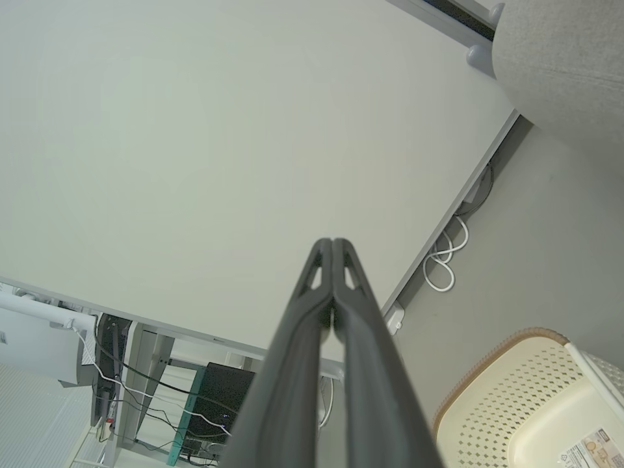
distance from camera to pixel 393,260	0.863 m
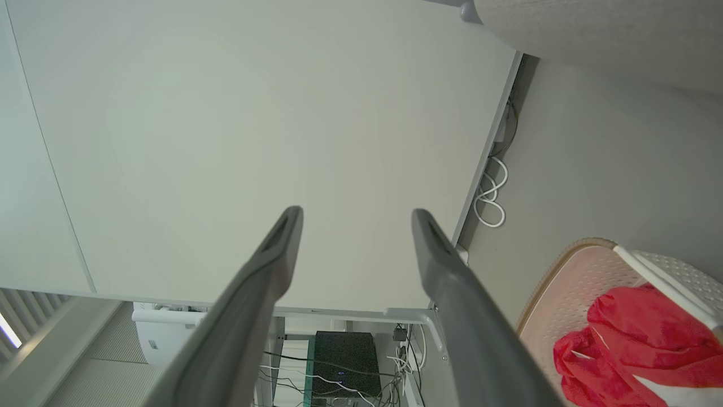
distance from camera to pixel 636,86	0.441 m
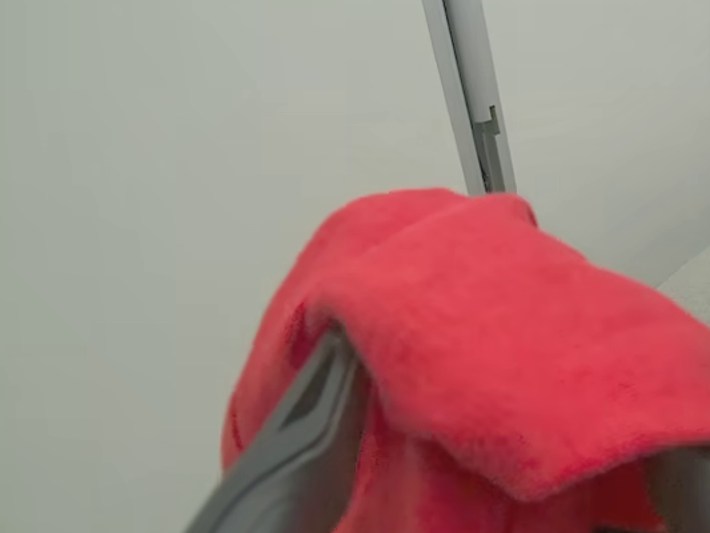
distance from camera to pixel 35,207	0.569 m
